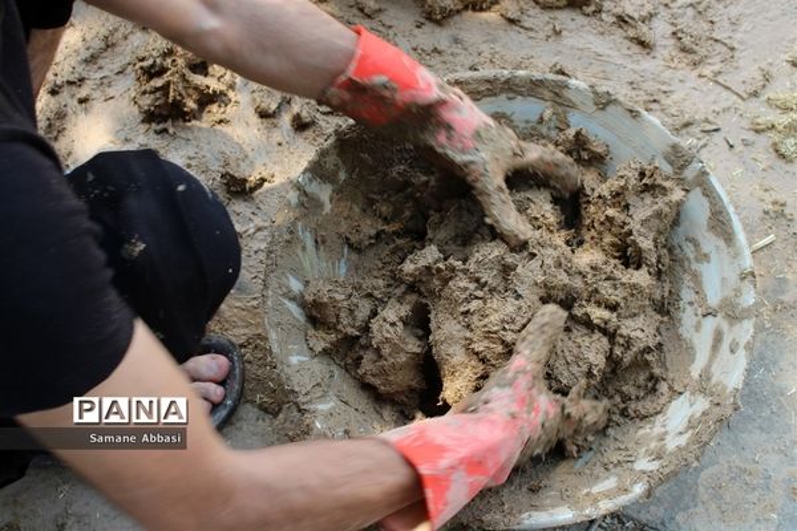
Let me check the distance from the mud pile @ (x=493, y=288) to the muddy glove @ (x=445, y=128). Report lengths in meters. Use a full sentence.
Measured in 3D, the distance from the mud pile @ (x=493, y=288) to the muddy glove @ (x=445, y=128) is 0.18 m.

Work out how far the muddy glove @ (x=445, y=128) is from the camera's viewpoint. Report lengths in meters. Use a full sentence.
The distance from the camera to the muddy glove @ (x=445, y=128) is 1.28 m.

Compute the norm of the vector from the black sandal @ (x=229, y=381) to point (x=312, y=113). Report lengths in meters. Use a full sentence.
The Euclidean distance from the black sandal @ (x=229, y=381) to point (x=312, y=113) measures 0.42 m.

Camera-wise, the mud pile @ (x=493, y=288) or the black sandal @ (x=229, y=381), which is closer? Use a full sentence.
Looking at the mud pile @ (x=493, y=288) and the black sandal @ (x=229, y=381), the camera sits closer to the mud pile.

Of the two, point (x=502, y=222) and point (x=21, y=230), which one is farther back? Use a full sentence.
Between point (x=502, y=222) and point (x=21, y=230), the one lying at greater depth is point (x=502, y=222).

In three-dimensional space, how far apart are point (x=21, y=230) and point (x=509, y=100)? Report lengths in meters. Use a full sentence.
Point (x=21, y=230) and point (x=509, y=100) are 0.62 m apart.

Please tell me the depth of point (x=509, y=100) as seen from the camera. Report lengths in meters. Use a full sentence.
Point (x=509, y=100) is at a depth of 1.37 m.

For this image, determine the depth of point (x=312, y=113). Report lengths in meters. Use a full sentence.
From the lens, point (x=312, y=113) is about 1.69 m away.

